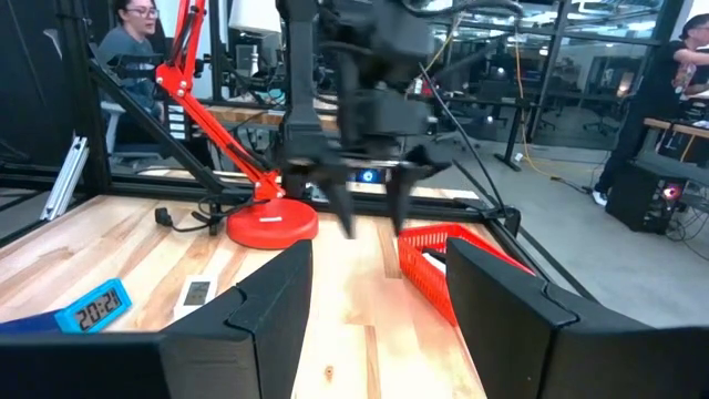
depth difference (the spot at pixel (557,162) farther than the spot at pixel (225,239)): 406.9 cm
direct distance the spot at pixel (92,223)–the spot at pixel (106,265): 13.9 cm
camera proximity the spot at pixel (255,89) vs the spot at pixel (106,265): The spot at pixel (106,265)
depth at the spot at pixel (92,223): 55.9 cm
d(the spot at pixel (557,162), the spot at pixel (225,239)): 498.6 cm
